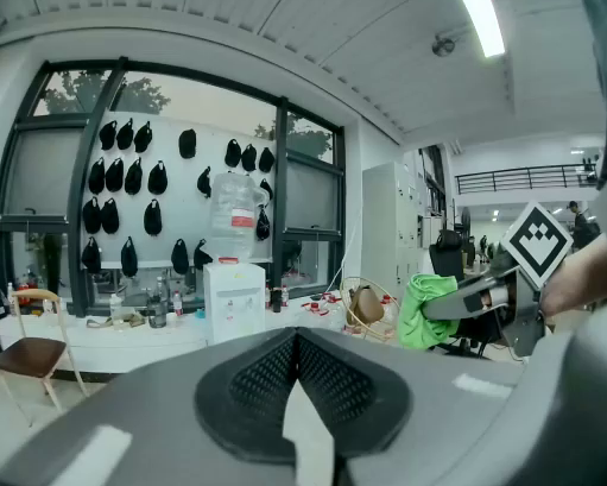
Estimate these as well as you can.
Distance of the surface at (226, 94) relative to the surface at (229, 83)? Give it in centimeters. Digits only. 13.9
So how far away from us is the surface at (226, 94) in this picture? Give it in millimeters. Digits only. 1358
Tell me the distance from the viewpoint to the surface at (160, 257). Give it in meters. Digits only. 1.139
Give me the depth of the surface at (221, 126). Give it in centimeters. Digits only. 136.4
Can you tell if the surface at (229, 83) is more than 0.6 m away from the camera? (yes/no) Yes
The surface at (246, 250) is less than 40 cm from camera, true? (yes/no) No
